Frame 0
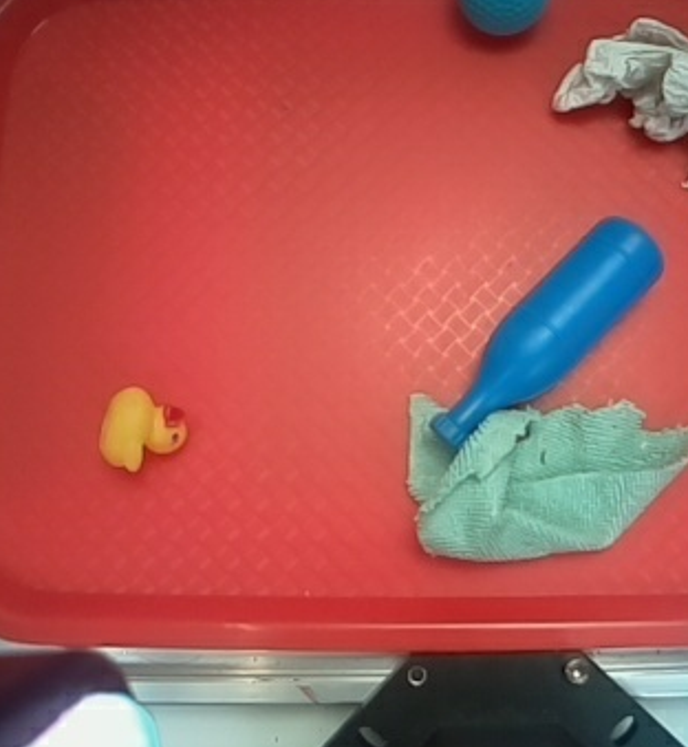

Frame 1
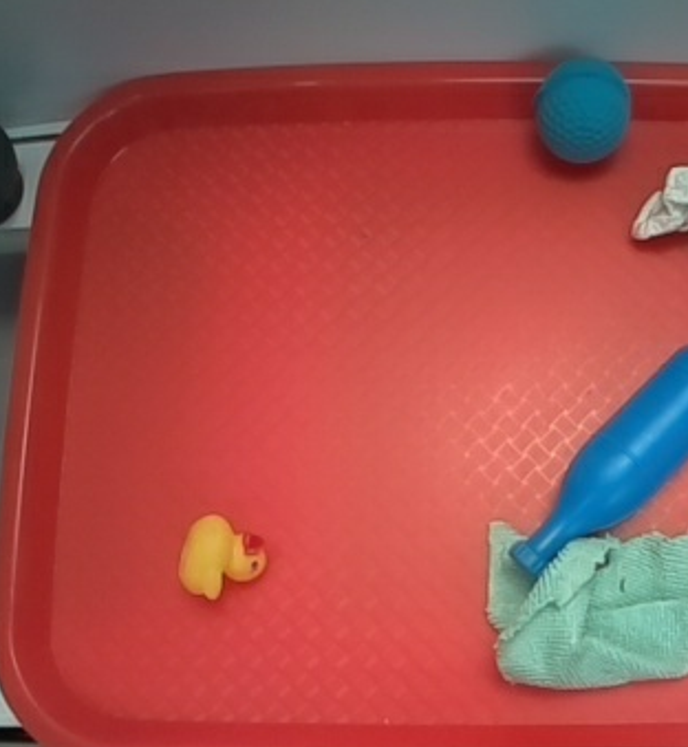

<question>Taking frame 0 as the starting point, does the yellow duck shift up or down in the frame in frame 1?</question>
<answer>down</answer>
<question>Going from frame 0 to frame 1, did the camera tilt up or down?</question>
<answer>up</answer>
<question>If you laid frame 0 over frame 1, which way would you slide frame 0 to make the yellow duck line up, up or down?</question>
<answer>down</answer>
